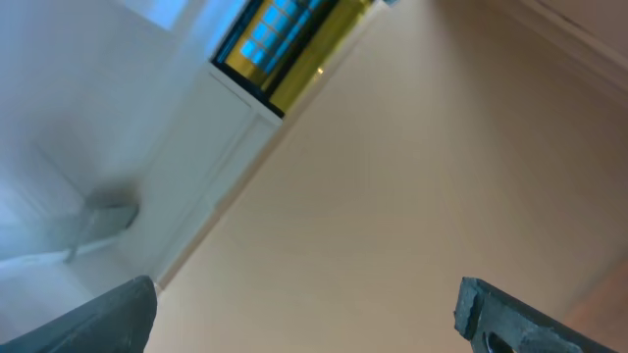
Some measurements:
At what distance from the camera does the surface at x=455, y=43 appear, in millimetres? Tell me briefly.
Looking through the camera, the surface at x=455, y=43 is about 724 millimetres away.
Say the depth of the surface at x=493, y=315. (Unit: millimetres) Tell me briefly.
The surface at x=493, y=315 has a depth from the camera of 80 millimetres.
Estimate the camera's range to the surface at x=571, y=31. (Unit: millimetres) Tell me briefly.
In this image, the depth of the surface at x=571, y=31 is roughly 650 millimetres.
